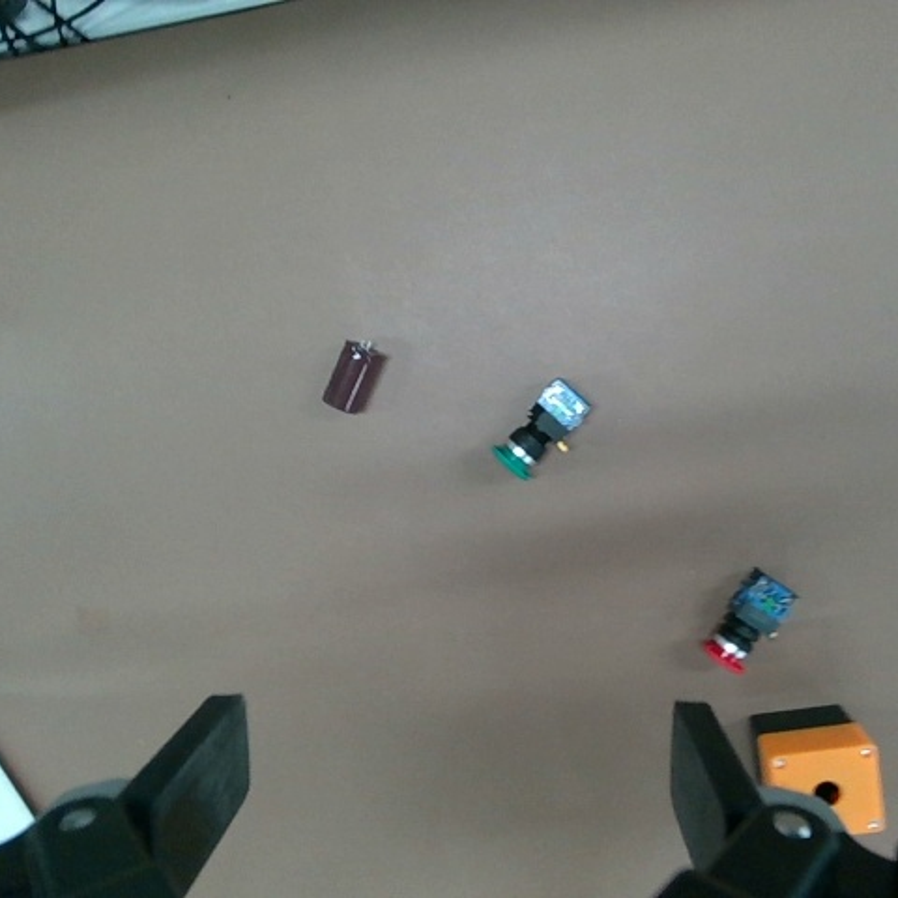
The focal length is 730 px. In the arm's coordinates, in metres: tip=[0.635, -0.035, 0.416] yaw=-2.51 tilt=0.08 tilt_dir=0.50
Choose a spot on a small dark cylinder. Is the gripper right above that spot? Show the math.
Small dark cylinder: pixel (356, 373)
Going straight down, the gripper lands at: (535, 471)
Offset right in the image ≈ -0.135 m
Offset up in the image ≈ 0.079 m
Image right, in the arm's axes = (cos(yaw), sin(yaw)) = (cos(-2.51), sin(-2.51)) = (-0.807, -0.590)
Image up, in the arm's axes = (-sin(yaw), cos(yaw)) = (0.590, -0.807)
Move = offset right × image right + offset up × image up = -0.135 × (-0.807, -0.590) + 0.079 × (0.590, -0.807) = (0.156, 0.016) m
New position = tip + move = (0.635, -0.035) + (0.156, 0.016) = (0.791, -0.019) m
Distance to move = √(0.156² + 0.016²) = 0.157 m
Lined up (within 0.02 m)? 0.157 ≥ 0.02, so no
